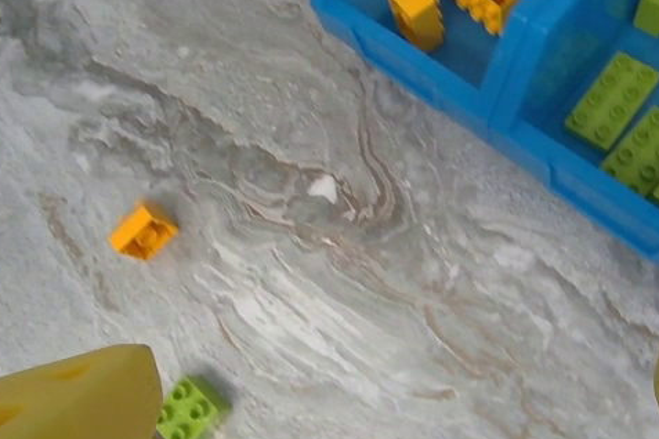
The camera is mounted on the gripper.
If the frame stays fixed, which way must the picture move to put the green brick at [189, 409] in the centre, left or right?
(a) left (b) right
Answer: b
Suppose the gripper grabbed at its current spot and missed the green brick at [189, 409]; from the camera's view, was the miss to the right or left of the green brick at [189, 409]?
(a) left (b) right
Answer: b
Mirror this picture across its horizontal midline: is the loose orange brick at [142, 229] now left or right of centre?
(a) left (b) right
Answer: a
